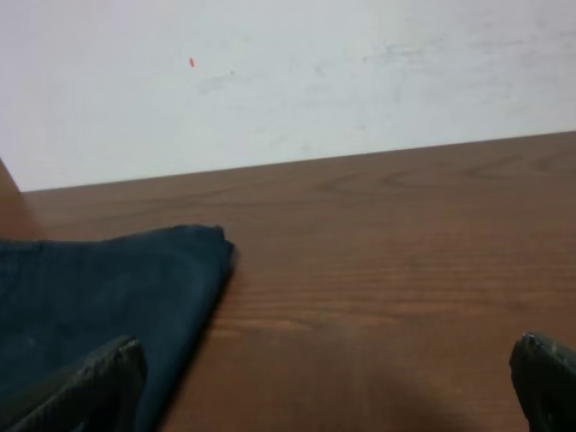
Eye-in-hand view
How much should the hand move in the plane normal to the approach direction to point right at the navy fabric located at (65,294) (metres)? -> 0.240 m left, 0.145 m down
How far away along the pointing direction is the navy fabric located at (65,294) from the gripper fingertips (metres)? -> 0.212 m
